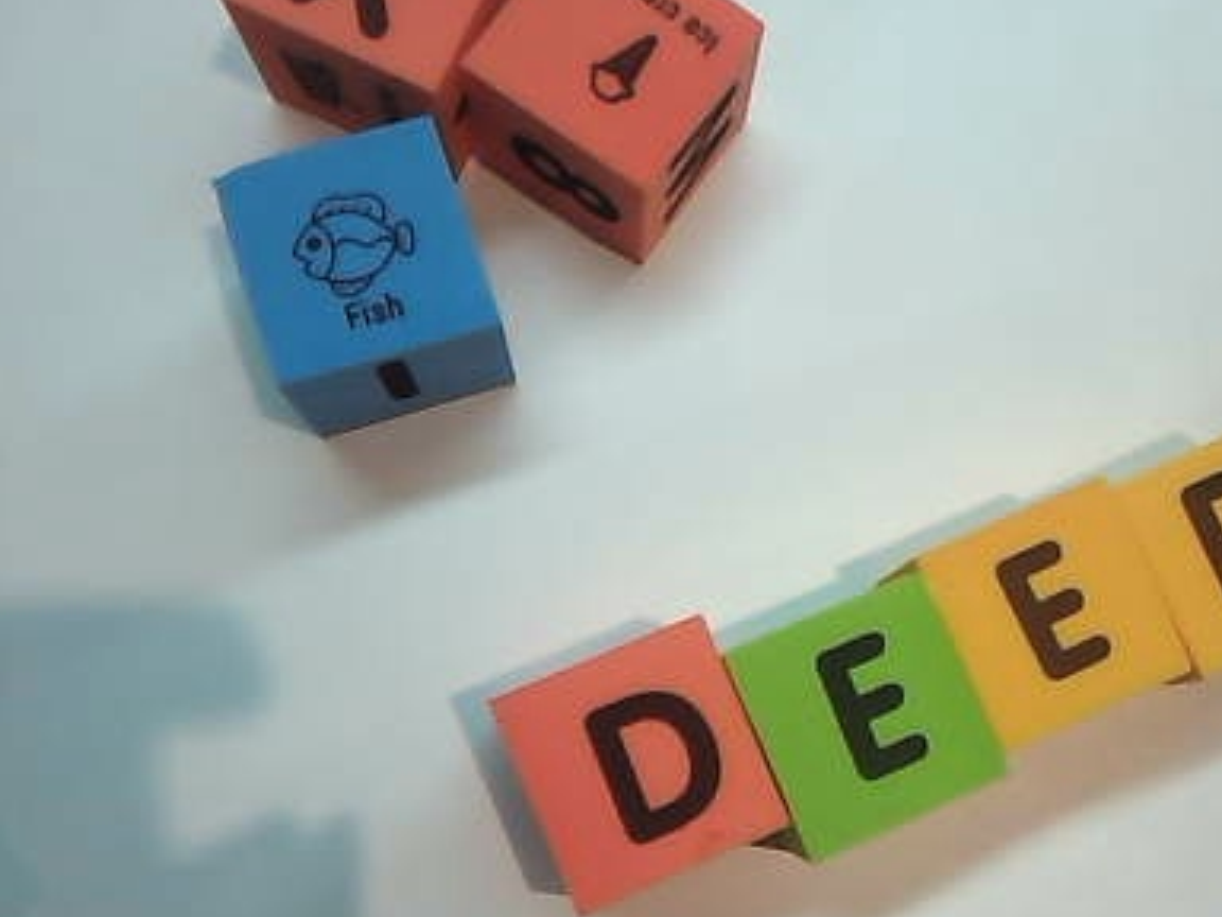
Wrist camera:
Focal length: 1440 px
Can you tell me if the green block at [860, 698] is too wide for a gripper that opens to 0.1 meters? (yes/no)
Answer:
no
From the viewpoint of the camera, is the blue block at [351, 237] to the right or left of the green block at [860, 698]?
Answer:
left
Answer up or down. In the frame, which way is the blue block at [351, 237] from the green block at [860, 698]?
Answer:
up
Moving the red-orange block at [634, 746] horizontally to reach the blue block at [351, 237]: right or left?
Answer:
left
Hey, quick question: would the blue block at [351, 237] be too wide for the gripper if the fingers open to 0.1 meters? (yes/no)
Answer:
no
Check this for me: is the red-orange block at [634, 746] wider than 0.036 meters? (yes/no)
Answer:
yes
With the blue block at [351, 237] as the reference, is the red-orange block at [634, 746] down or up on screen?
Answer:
down
